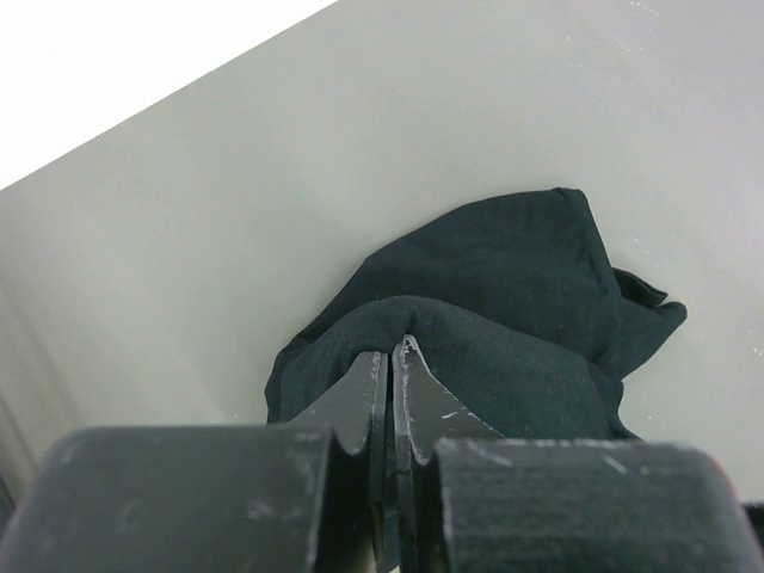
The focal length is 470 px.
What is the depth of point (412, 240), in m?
0.362
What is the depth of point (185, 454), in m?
0.033
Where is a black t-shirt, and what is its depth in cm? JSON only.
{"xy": [513, 287], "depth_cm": 34.5}
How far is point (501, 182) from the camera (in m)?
0.395
